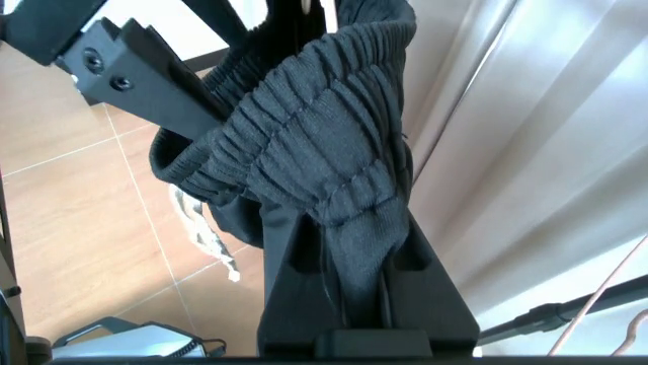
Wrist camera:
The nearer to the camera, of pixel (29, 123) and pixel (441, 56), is pixel (441, 56).
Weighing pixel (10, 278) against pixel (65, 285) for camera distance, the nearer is pixel (10, 278).
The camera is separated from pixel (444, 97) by 0.748 m.
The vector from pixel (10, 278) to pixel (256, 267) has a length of 0.976 m.
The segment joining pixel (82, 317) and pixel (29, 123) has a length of 1.036 m.
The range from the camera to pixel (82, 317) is 1.096 m.
